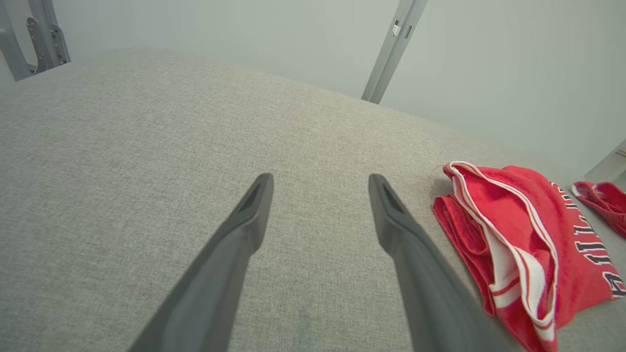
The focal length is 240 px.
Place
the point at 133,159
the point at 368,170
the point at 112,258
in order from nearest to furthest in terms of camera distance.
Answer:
the point at 112,258
the point at 133,159
the point at 368,170

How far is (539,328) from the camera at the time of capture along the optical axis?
5.73 inches

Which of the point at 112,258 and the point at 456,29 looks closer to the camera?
the point at 112,258

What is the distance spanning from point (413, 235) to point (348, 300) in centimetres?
10.5

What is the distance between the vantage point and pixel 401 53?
0.699 metres

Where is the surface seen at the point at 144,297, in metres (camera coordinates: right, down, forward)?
(-0.096, 0.072, 0.133)

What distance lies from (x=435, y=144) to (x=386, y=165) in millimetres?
134

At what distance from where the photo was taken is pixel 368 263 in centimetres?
18.1

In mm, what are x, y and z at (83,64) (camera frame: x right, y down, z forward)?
(-283, -133, 279)

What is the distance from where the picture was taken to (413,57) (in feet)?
2.334

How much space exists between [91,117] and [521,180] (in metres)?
0.418

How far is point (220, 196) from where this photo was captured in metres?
0.188

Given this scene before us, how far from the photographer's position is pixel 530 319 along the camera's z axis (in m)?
0.155

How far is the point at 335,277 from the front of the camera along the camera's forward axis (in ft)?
0.549

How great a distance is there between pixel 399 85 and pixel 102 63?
2.437ft

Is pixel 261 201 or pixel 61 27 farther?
pixel 61 27

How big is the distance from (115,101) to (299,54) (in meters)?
0.559

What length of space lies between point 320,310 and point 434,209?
6.06 inches

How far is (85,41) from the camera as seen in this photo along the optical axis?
639 millimetres

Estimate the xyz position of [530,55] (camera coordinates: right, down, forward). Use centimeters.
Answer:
(65.1, -34.9, 68.7)

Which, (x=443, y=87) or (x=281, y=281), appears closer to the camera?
(x=281, y=281)

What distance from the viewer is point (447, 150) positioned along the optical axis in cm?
35.4

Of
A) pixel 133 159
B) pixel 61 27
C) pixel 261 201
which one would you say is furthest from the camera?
pixel 61 27
